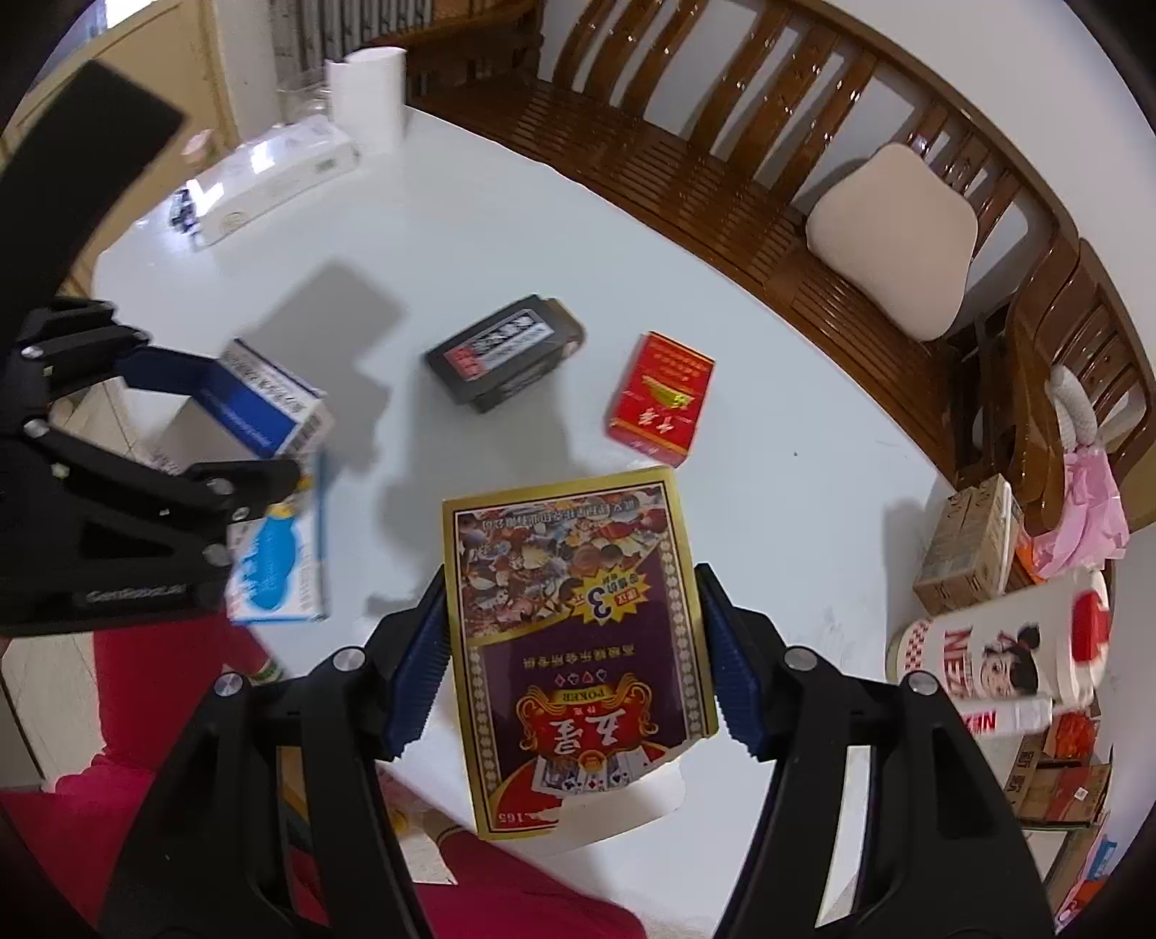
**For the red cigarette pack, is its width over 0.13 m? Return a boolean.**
False

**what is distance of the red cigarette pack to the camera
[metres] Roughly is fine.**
Roughly 0.29 m

